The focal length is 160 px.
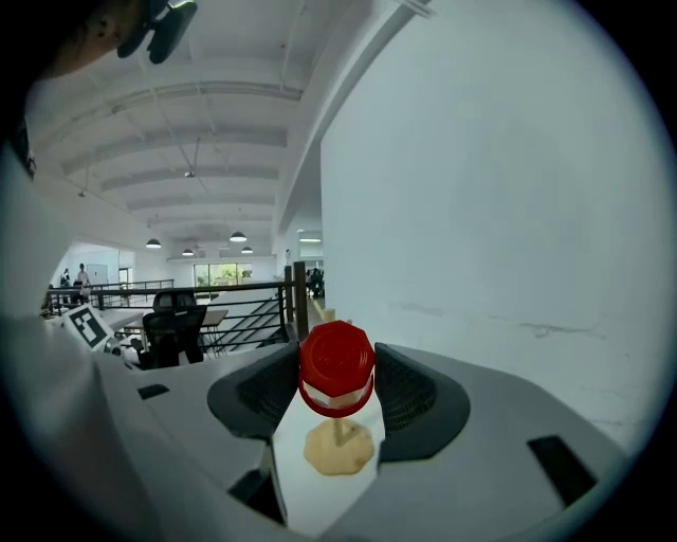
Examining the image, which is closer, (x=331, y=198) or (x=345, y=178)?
(x=345, y=178)

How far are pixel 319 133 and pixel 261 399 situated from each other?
54.76 inches

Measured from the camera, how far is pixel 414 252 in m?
0.41

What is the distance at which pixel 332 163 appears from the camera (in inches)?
34.00

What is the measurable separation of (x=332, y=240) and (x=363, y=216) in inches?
12.07

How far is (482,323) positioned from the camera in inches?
9.55

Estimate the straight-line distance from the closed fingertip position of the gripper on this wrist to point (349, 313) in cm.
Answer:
65.3

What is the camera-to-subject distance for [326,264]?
38.92 inches

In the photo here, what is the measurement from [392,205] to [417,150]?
0.579ft

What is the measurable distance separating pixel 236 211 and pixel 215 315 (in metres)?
4.34

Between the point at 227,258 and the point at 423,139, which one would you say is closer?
the point at 423,139

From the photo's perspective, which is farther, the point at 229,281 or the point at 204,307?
the point at 229,281

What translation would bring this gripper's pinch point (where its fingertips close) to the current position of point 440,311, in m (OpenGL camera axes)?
(0.251, -0.049, -0.228)

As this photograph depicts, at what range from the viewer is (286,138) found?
2374 millimetres

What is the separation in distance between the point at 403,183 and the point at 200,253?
20.032ft

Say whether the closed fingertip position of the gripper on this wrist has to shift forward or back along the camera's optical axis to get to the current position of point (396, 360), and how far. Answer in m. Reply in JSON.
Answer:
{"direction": "back", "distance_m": 0.032}

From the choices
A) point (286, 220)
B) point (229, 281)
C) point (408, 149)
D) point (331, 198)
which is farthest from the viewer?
point (229, 281)

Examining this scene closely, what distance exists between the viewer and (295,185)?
5.638 ft

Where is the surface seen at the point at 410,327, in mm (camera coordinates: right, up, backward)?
(207, -167, -415)

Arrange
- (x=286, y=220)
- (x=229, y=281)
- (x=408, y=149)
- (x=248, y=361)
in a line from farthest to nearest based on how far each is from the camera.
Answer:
(x=229, y=281), (x=286, y=220), (x=408, y=149), (x=248, y=361)

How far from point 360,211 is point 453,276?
442mm

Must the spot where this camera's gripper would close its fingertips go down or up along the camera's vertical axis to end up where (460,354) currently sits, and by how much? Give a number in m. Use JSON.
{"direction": "down", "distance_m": 0.137}

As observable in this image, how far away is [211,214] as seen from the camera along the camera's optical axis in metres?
4.14

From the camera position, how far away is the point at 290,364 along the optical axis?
0.08m

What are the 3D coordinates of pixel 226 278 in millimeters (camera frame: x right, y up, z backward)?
(-3406, -315, -4322)

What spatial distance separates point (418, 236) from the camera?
390 mm

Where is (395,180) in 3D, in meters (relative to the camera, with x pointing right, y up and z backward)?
(0.178, 0.276, -0.446)
